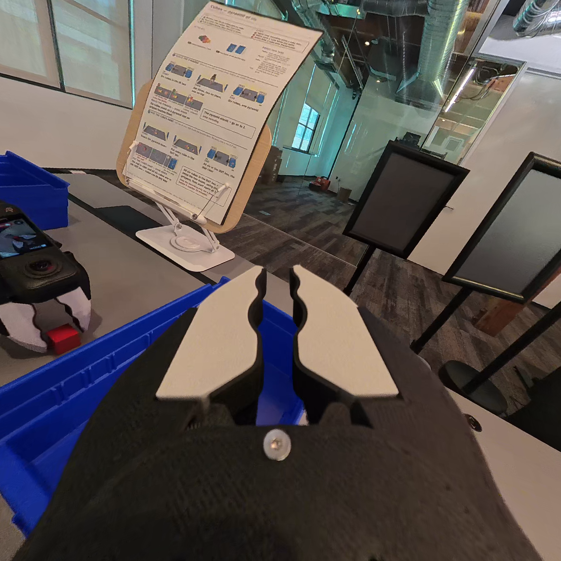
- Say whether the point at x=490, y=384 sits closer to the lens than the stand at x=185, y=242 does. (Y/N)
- N.
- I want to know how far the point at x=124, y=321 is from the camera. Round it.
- 0.4 meters.
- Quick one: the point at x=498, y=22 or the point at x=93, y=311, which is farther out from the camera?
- The point at x=498, y=22.
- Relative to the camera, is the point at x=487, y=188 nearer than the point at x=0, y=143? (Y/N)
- N.
